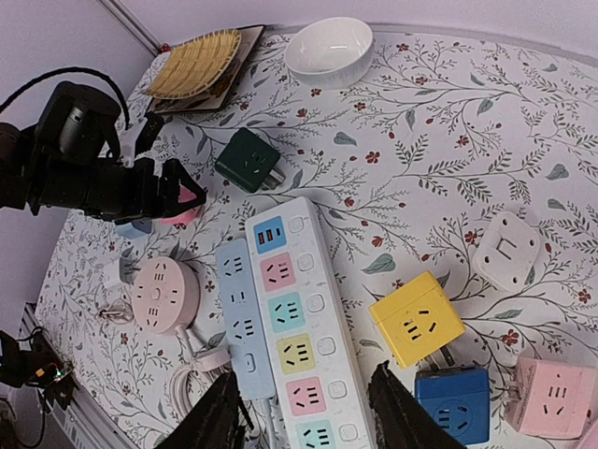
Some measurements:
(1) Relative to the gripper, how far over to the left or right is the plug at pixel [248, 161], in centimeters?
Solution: 5.8 centimeters left
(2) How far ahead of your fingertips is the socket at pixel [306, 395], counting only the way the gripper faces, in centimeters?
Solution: 10.9 centimeters
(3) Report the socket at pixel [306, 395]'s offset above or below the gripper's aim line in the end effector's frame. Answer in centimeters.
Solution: 16.8 centimeters down
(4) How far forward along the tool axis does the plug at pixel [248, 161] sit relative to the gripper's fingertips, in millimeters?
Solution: 280 millimeters
